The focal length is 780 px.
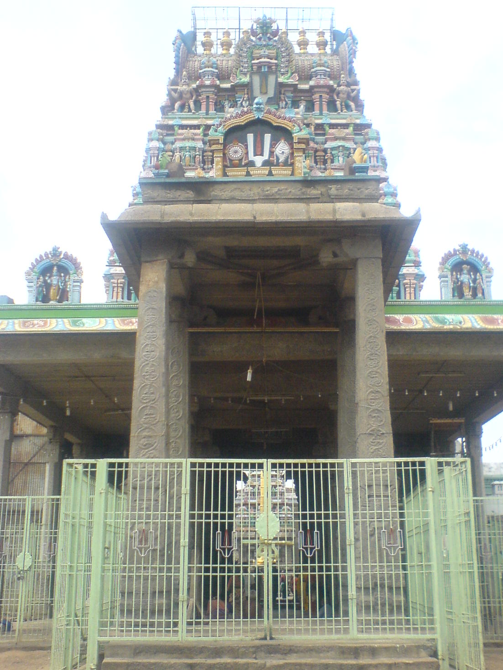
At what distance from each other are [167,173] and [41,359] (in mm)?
6866

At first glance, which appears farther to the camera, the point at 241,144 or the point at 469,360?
the point at 469,360

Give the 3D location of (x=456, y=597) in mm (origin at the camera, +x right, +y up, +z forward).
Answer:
(2486, -3184, 9419)

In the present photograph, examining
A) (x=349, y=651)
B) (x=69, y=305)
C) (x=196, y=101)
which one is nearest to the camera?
(x=349, y=651)

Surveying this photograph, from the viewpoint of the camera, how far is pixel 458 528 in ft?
30.9

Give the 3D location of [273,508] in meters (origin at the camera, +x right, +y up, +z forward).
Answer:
(0.29, -2.30, 10.35)

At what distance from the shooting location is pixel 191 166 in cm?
3129

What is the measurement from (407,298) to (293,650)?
21.4 metres

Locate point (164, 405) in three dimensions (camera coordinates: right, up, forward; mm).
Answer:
(-1205, -980, 10785)

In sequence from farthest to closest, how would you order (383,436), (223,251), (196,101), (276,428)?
(196,101) > (276,428) > (223,251) > (383,436)

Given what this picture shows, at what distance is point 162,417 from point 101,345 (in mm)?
6933

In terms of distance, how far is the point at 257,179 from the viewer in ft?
39.3

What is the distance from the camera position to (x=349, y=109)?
36.1m

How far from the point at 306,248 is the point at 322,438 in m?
11.0

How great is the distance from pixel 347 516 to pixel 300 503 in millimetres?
872

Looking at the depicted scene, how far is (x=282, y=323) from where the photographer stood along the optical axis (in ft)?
53.8

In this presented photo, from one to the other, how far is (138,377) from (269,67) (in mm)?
27284

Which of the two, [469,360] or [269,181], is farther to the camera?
[469,360]

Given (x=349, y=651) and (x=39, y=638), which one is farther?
(x=39, y=638)

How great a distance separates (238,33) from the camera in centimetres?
4349

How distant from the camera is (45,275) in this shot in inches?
962

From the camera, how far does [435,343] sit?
17.0 meters

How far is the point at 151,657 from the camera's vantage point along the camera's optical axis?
8682 mm
